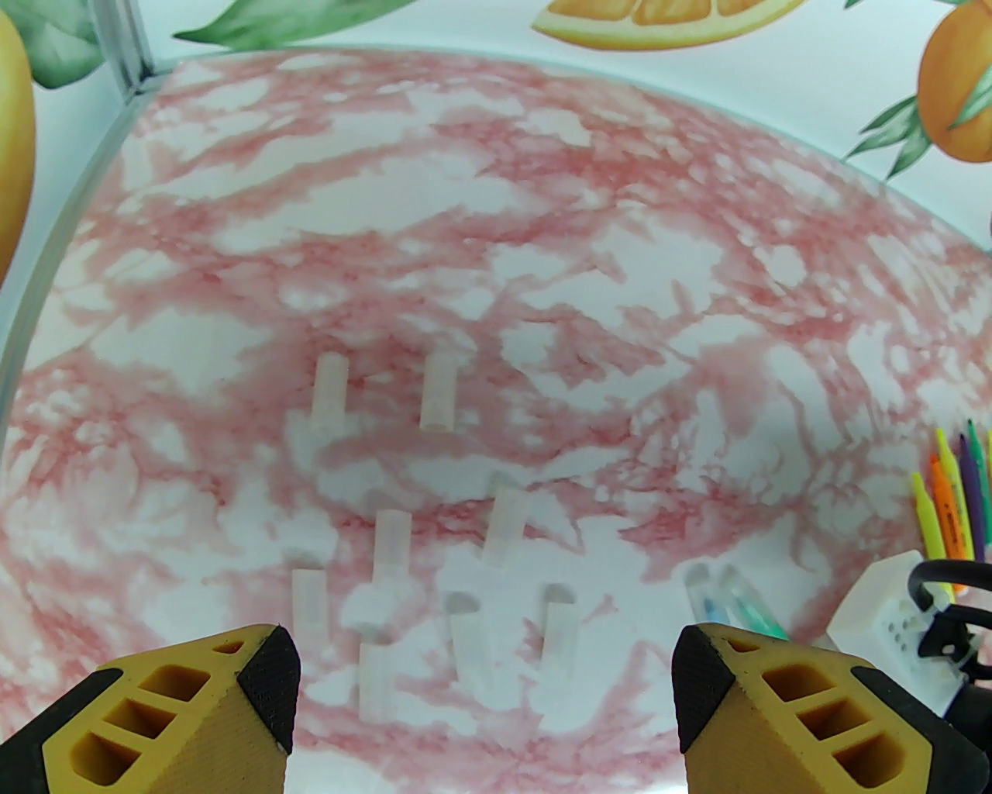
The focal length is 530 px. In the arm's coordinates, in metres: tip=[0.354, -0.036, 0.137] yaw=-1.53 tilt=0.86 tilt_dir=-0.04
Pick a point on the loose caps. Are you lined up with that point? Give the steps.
Loose caps: pixel (439, 391)
Spot straight below the gripper: (427, 618)
Gap right in the picture ≈ 0.004 m
Gap up in the picture ≈ 0.105 m
Picture right, in the arm's axes = (cos(yaw), sin(yaw)) = (cos(-1.53), sin(-1.53)) = (0.041, -0.999)
Picture up, in the arm's axes = (-sin(yaw), cos(yaw)) = (0.999, 0.041)
Move = gap right * picture right + gap up * picture up = 0.004 * (0.041, -0.999) + 0.105 * (0.999, 0.041) = (0.105, 0.000) m
New position = tip + move = (0.354, -0.036) + (0.105, 0.000) = (0.459, -0.036) m
Length of the move = sqrt(0.105^2 + 0.000^2) = 0.105 m
Lined up (within 0.02 m)? 0.105 >= 0.02, so no
